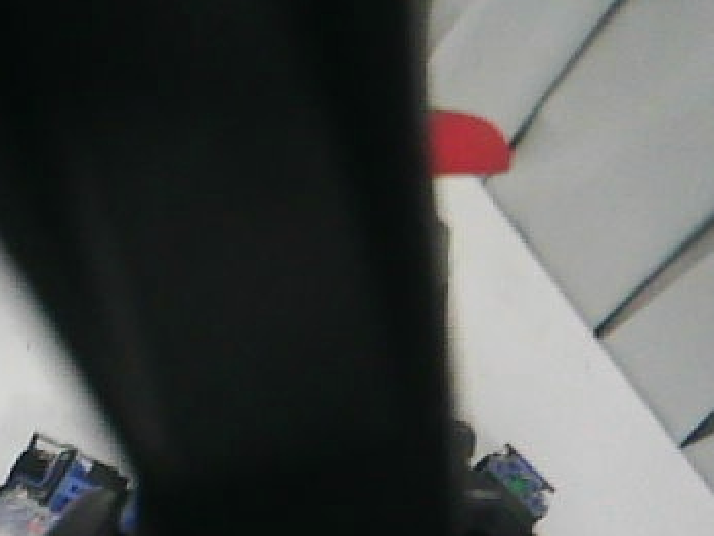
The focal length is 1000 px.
The point at <78, 70> or the point at <573, 76>, which one's closer?
the point at <78, 70>
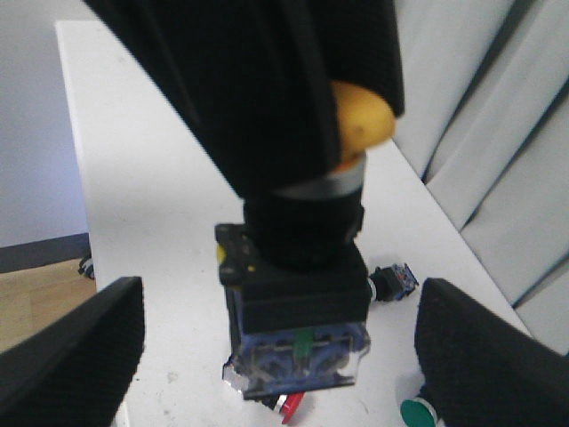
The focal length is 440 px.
The point at <225, 253> or the point at <38, 215>, which one's closer?
the point at <225, 253>
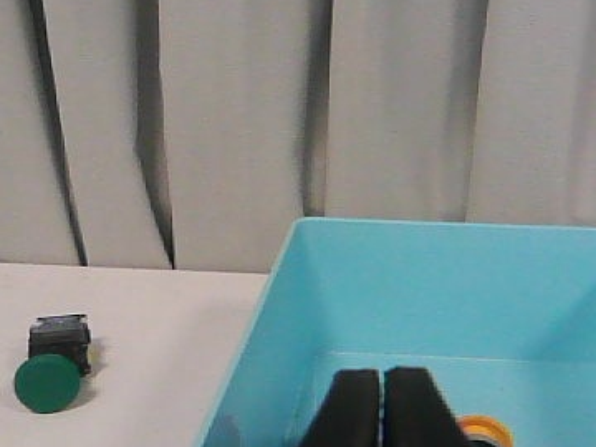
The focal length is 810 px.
The point at <169, 442> or the point at <436, 196>, which one's closer?
the point at <169, 442>
